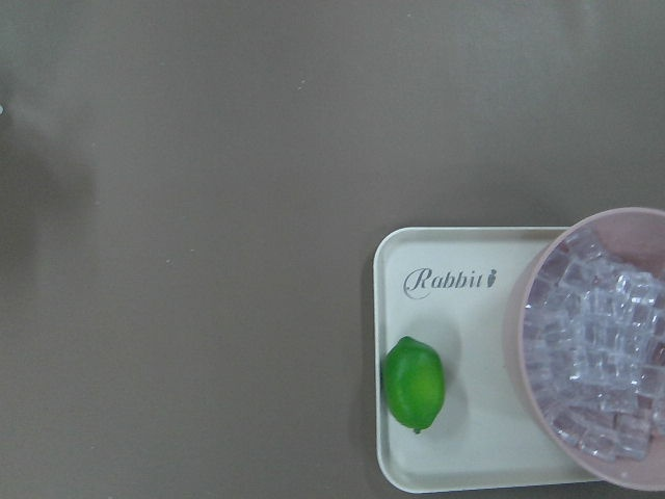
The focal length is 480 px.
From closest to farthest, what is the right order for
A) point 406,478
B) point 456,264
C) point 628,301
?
1. point 628,301
2. point 406,478
3. point 456,264

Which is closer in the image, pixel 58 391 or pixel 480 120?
pixel 58 391

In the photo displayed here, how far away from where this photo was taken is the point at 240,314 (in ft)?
1.353

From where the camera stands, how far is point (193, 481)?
0.390 m

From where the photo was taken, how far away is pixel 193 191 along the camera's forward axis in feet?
1.387

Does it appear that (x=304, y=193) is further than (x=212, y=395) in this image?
Yes

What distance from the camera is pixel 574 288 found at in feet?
1.231

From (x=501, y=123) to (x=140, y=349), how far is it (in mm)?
386

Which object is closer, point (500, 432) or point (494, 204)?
point (500, 432)

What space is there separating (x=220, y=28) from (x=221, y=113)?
0.083 metres

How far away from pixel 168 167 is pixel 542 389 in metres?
0.351

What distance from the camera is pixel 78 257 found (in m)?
0.404

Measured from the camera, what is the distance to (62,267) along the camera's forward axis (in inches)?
15.82

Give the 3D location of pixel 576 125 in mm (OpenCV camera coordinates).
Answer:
(238, -125, 473)

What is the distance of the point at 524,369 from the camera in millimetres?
329

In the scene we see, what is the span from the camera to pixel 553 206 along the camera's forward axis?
1.503 feet

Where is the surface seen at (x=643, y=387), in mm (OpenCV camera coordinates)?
(248, 108, 384)

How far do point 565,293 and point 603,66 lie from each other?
0.263m

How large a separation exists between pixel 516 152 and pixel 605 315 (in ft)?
0.566

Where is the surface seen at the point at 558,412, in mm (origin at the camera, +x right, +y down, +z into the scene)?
(175, 124, 376)

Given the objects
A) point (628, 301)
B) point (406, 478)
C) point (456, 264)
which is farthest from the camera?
point (456, 264)

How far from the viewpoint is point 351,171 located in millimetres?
442

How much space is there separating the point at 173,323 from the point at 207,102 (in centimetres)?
19.8
